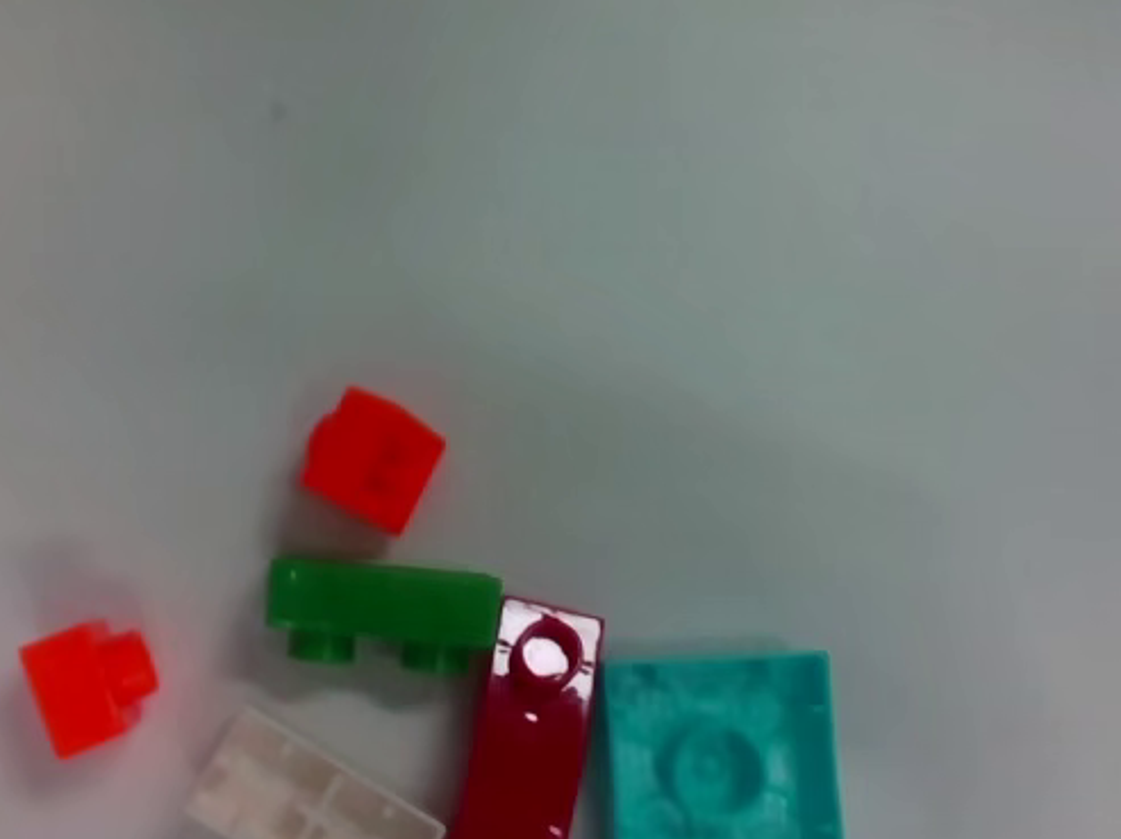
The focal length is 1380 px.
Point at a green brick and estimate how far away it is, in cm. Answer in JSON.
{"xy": [383, 610], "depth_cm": 18.6}
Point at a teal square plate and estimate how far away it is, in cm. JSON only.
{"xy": [721, 771], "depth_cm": 19.2}
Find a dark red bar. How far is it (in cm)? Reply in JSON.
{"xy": [521, 778], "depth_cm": 18.9}
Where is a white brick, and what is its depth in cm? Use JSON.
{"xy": [310, 815], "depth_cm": 18.4}
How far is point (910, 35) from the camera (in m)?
0.218
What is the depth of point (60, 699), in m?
0.181
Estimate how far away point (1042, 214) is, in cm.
21.5
